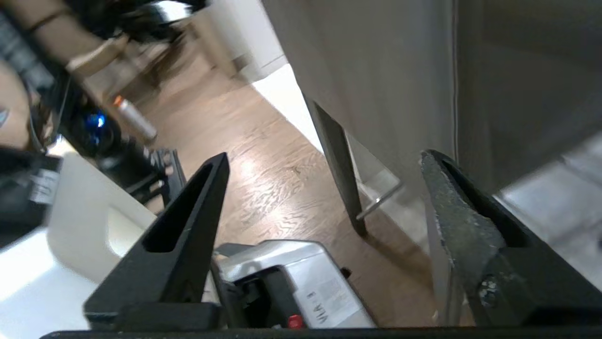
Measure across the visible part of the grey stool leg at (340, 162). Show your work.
True size ≈ 5.0 cm
Opposite edges: (329, 167), (351, 159)
Size in the image = sqrt((351 - 329)^2 + (167 - 159)^2) = 23 px
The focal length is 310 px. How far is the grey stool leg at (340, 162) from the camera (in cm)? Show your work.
Distance = focal length * true size / size in the image = 310 * 5.0 / 23 = 67.4 cm
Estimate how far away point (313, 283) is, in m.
0.606
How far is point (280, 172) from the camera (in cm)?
118.2
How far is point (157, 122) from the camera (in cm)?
180.1
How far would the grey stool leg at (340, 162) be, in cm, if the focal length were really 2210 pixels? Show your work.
Distance = focal length * true size / size in the image = 2210 * 5.0 / 23 = 480.4 cm
